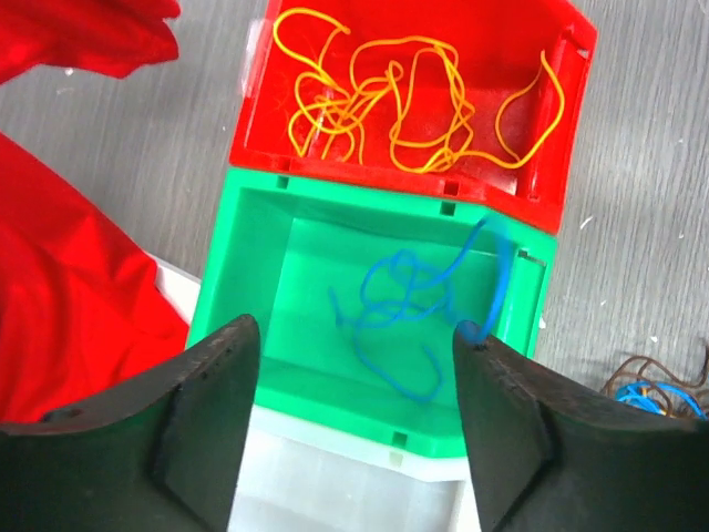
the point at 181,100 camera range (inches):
14.6
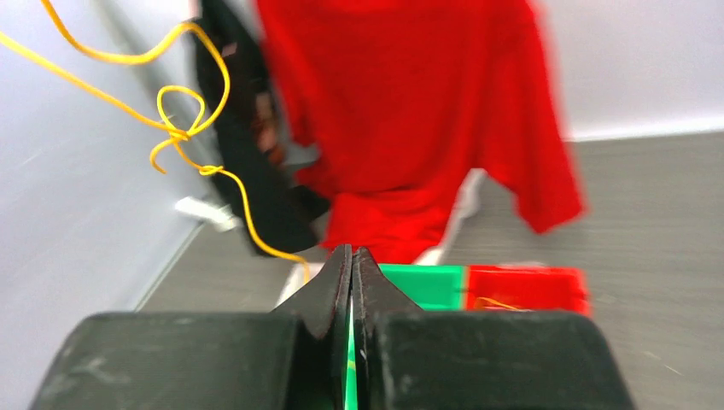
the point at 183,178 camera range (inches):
35.9
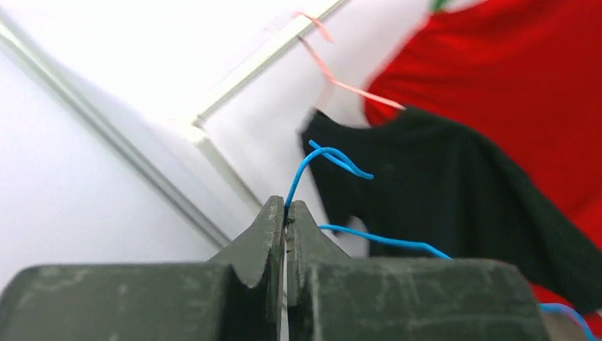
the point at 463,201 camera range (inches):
16.4
